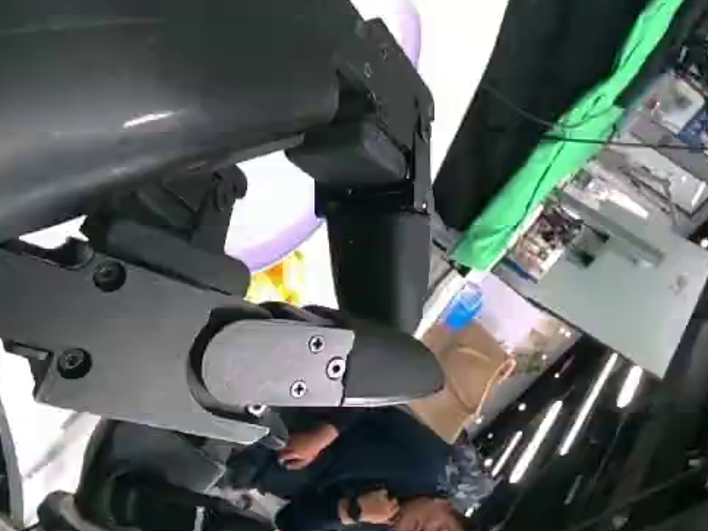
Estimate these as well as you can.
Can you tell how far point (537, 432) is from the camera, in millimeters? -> 5159
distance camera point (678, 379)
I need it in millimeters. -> 4548
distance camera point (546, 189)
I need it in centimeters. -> 115
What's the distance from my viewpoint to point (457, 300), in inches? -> 61
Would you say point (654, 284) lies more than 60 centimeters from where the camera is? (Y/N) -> Y
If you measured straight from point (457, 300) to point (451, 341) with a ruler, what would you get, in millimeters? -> 136
